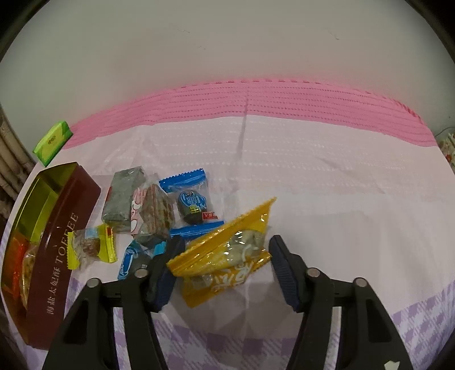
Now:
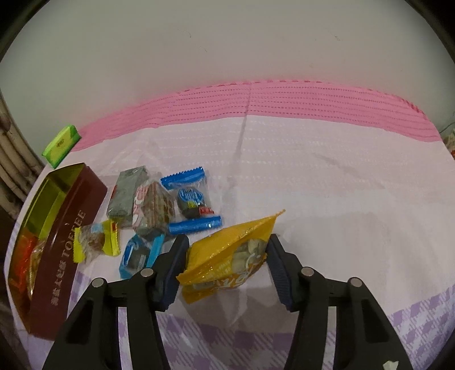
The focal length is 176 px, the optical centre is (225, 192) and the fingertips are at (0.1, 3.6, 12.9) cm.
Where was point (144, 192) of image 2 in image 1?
[143, 196]
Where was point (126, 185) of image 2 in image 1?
[121, 186]
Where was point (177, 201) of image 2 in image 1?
[178, 205]
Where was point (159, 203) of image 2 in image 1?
[159, 207]
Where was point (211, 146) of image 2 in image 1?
[211, 146]
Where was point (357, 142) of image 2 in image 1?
[357, 146]
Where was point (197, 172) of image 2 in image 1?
[198, 174]
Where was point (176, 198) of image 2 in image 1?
[177, 202]
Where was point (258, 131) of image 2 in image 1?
[258, 132]
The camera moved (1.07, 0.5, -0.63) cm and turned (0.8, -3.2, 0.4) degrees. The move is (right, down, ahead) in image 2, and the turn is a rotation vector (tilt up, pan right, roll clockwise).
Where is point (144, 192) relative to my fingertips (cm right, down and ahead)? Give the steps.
Same point in image 1: (143, 196)
Lens distortion: small
Corrected for the turn = (143, 196) rotated by (-0.8, 3.2, -0.4) degrees = (155, 199)
Disparity in x = 155 - 144 = 11 px
Pixels from centre = 155 - 225 = -70 px
Depth = (focal length * move right - pixels from centre * move ahead) / disparity = (176 * 1.07 - (-70) * (-0.63)) / 11 = (188.32 - 44.1) / 11 = 144.22 / 11 = 13.1 cm
Right of the camera ≈ -6.5 cm
Down from the camera ≈ 0.0 cm
Offset = (right, down, depth) - fingertips = (-6.5, 0.0, 13.1) - (0.1, 3.6, 12.9) = (-6.6, -3.6, 0.2) cm
If I closed now, would that point be between the fingertips? no
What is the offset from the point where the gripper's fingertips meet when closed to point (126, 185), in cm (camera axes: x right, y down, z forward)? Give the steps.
Same point in image 1: (121, 186)
Lens distortion: too large to triangulate
Depth by eye ≈ 15.8 cm
Right of the camera ≈ -10.1 cm
Down from the camera ≈ -0.7 cm
Offset = (right, down, depth) - fingertips = (-10.1, -0.7, 15.8) - (0.1, 3.6, 12.9) = (-10.2, -4.3, 2.9) cm
If I closed now, would that point be between the fingertips? no
